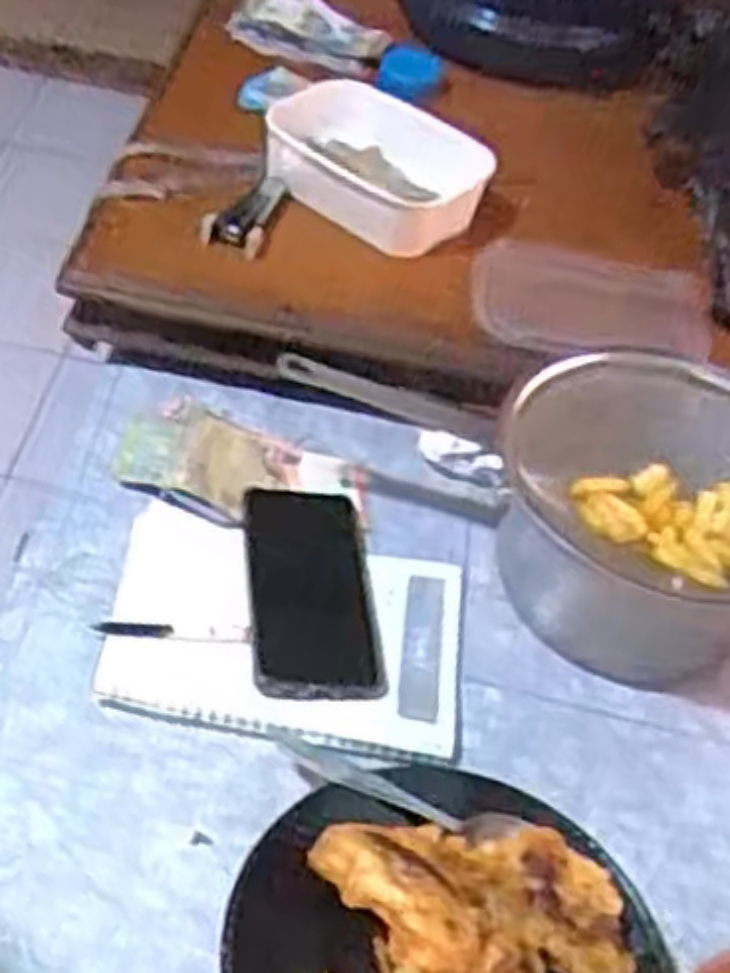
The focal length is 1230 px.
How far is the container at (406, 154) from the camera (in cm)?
94.5
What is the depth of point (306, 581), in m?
0.761
